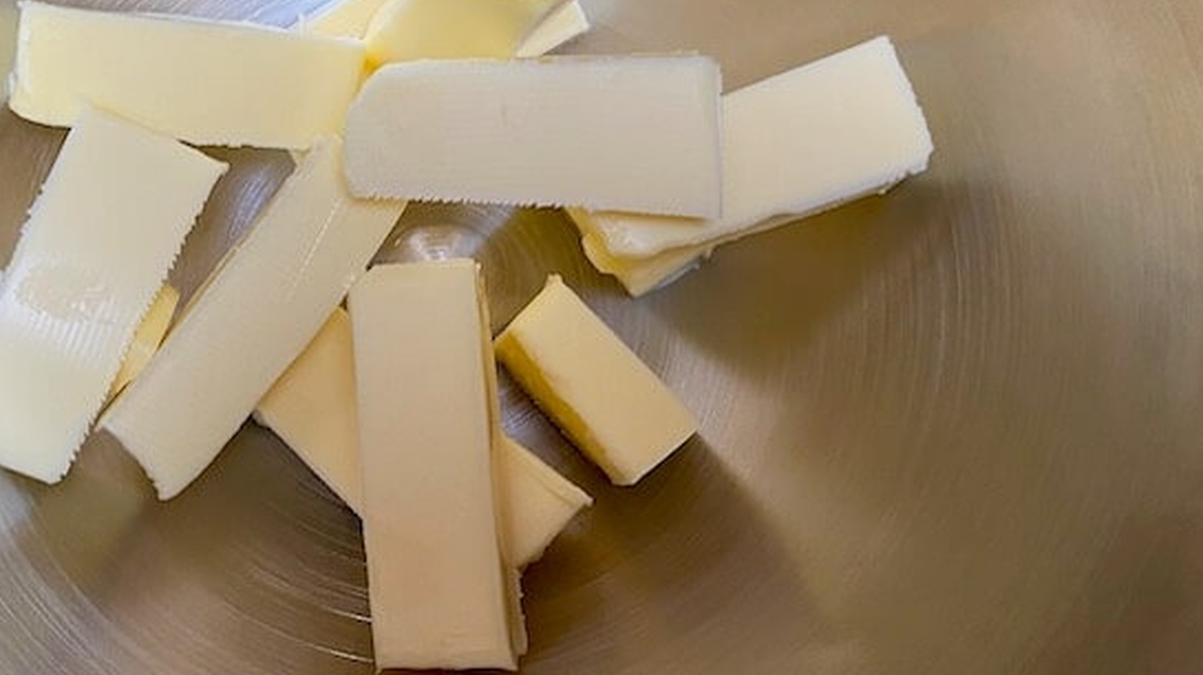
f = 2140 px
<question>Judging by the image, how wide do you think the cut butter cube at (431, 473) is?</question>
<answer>The cut butter cube at (431, 473) is approximately 1.9 centimeters in width.</answer>
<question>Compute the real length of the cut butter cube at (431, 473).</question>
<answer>In real life, the cut butter cube at (431, 473) is about 5.8 centimeters long.</answer>
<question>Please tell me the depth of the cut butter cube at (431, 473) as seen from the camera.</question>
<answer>The cut butter cube at (431, 473) is at a depth of 30.7 centimeters.</answer>
